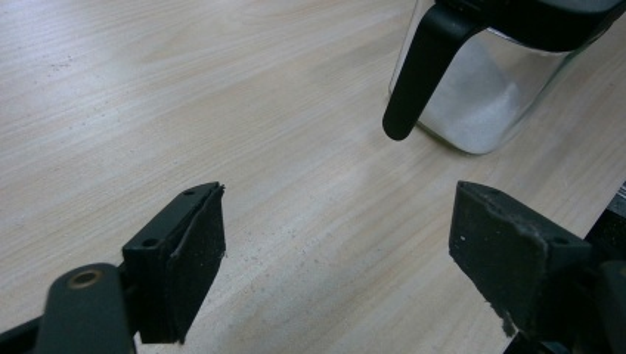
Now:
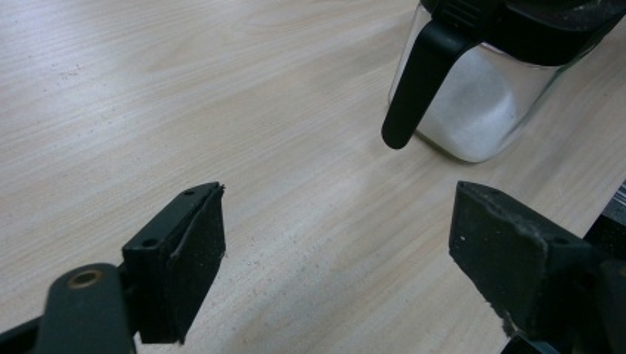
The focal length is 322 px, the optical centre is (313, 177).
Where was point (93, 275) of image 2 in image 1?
on the gripper
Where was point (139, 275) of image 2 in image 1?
on the gripper
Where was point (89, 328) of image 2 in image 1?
on the gripper
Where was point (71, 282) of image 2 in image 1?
on the gripper
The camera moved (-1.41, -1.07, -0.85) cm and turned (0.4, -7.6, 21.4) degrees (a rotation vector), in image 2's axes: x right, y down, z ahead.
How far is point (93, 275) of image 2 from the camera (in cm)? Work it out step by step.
In image 1: it moves with the camera, so can't triangulate
Depth by eye: about 6.3 cm
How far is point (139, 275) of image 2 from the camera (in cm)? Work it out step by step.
In image 1: it moves with the camera, so can't triangulate
Depth by eye: about 6.4 cm
